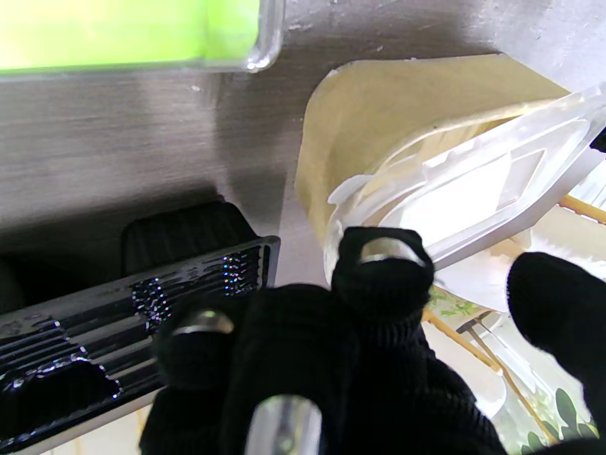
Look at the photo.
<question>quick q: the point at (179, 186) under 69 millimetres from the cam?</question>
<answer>No.</answer>
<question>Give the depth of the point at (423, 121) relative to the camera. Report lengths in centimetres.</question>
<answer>Roughly 12 centimetres from the viewpoint.</answer>
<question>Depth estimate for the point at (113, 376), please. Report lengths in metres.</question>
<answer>The point at (113, 376) sits about 0.21 metres away.</answer>
